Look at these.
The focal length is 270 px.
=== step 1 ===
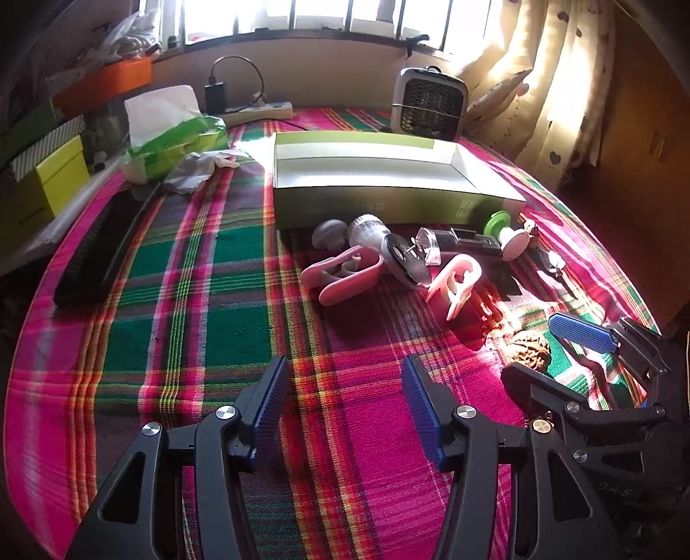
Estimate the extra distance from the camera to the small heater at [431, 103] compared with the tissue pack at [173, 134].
About 0.076 meters.
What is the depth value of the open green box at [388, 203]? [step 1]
Depth: 0.189 meters.
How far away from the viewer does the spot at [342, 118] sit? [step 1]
0.451 meters, roughly.
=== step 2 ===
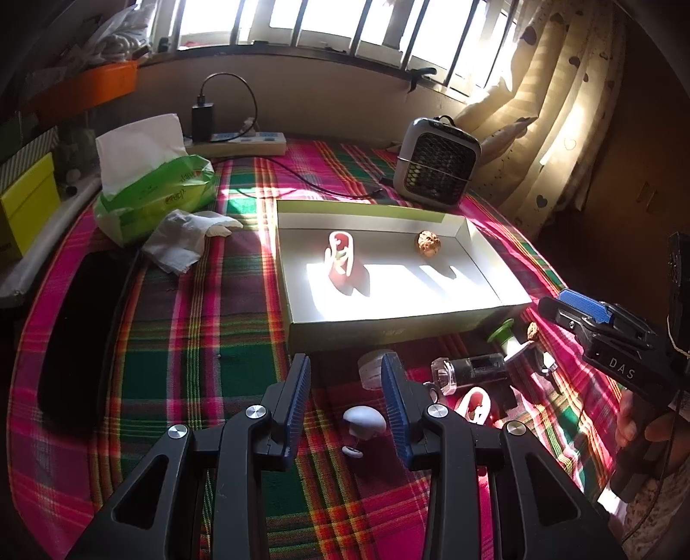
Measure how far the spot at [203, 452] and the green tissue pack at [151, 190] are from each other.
Straight line: 0.263 meters.
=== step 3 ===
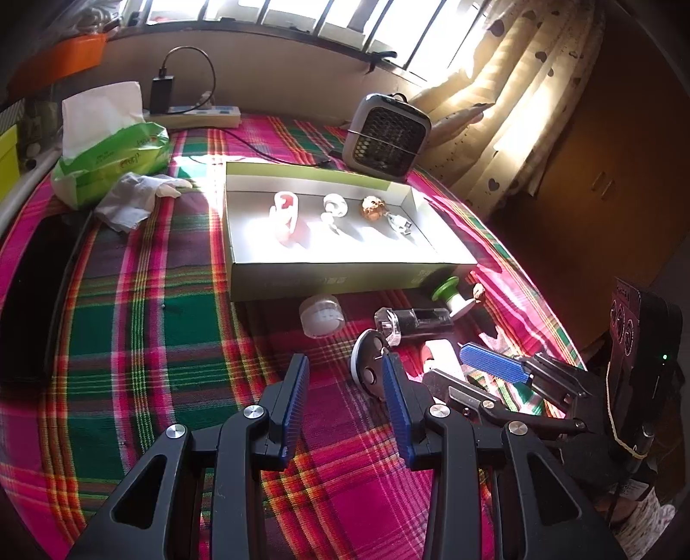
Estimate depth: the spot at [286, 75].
I'd estimate 0.450 meters.
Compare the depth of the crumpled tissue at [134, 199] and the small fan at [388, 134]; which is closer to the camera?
The crumpled tissue is nearer.
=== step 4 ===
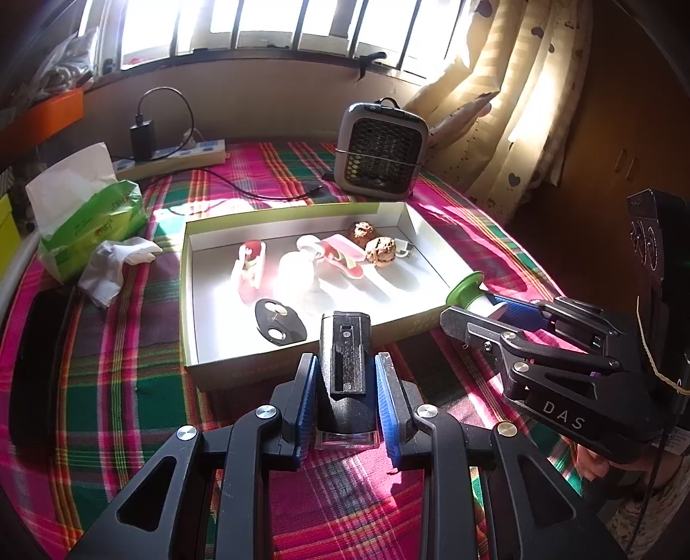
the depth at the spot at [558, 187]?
Somewhere near 0.687 meters.
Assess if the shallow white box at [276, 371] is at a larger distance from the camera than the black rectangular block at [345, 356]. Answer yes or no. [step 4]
Yes.
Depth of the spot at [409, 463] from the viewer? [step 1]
0.099 meters from the camera.
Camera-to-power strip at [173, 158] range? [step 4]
About 0.326 meters from the camera.
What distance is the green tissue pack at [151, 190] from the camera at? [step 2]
Approximately 0.206 meters.
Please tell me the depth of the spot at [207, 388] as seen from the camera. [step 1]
It's roughly 0.113 meters from the lens.
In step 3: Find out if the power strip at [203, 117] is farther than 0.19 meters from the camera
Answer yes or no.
Yes.
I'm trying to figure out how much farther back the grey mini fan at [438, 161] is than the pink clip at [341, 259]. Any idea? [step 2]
Just about 0.103 meters.
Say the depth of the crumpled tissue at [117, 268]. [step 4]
Roughly 0.164 meters.
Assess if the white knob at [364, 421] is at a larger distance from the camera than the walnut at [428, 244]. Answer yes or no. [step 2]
No.
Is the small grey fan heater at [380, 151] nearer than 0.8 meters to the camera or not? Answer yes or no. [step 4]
Yes.
